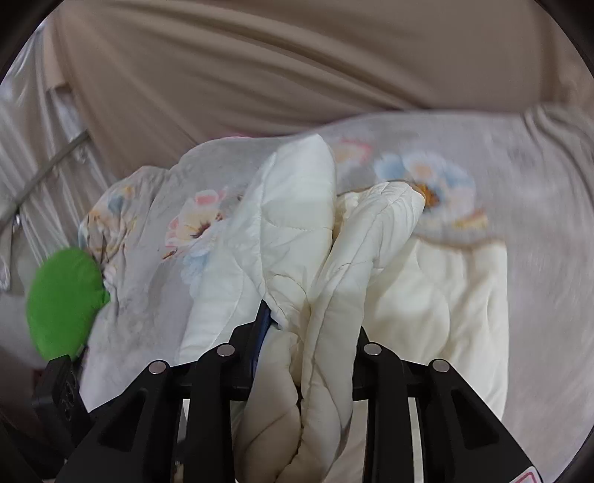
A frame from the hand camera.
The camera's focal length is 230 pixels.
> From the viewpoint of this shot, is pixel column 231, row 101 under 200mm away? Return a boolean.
False
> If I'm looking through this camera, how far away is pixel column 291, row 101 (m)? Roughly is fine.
0.46m.
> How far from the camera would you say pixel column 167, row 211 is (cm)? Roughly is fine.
58cm.
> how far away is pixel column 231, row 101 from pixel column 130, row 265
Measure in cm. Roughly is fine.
51cm.
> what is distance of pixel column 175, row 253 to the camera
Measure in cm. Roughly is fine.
47cm.
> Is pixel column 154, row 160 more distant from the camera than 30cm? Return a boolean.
True
